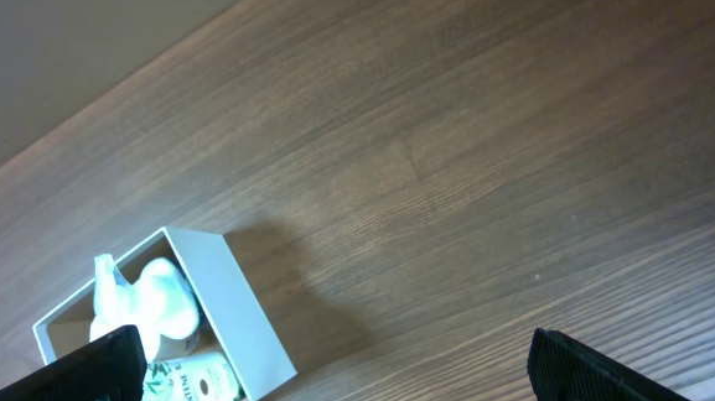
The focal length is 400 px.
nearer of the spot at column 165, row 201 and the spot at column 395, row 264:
the spot at column 395, row 264
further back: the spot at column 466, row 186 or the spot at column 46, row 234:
the spot at column 46, row 234
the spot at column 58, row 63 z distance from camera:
48.9 centimetres
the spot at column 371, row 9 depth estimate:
49.0 centimetres
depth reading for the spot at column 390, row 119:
45.9 centimetres
